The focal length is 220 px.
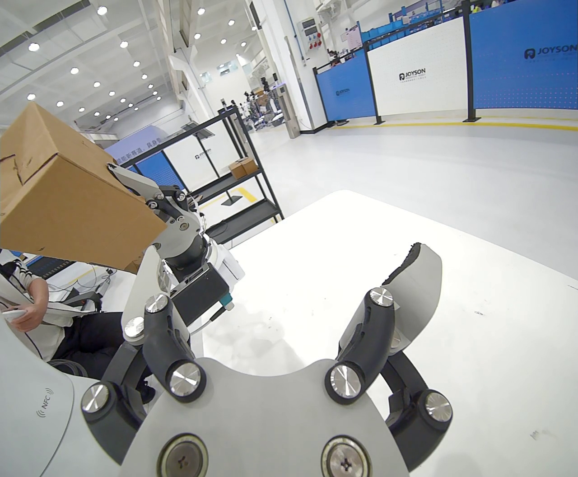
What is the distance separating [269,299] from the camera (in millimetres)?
507

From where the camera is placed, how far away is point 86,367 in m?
0.816

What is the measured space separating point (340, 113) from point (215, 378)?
15.692 feet

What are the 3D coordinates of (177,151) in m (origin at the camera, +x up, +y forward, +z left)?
(1.544, 3.961, 1.801)

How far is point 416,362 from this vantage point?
0.298 m

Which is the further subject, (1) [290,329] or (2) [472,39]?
(2) [472,39]

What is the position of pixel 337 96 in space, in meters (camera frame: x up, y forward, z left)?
(2.540, 3.832, -1.142)

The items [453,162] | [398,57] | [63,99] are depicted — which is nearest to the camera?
[453,162]

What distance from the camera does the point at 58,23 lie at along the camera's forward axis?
9.437 ft

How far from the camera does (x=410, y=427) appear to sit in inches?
2.33

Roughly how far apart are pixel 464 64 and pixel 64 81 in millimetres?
6482

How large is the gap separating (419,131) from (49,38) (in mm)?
5689

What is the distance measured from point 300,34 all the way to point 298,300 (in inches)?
195.18

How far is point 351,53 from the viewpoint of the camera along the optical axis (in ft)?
10.399

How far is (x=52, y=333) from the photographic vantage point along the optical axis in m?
0.815

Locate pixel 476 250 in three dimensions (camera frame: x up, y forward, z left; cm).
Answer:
(-2.8, 38.8, -38.5)

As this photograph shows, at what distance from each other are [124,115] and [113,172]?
6.280 metres

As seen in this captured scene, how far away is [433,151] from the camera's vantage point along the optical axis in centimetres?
210.1

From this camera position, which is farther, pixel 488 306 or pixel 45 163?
pixel 488 306

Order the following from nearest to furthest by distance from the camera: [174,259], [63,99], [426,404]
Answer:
1. [426,404]
2. [174,259]
3. [63,99]

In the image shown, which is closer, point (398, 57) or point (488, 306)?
point (488, 306)

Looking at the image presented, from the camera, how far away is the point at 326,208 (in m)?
0.727

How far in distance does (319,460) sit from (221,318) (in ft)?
1.705
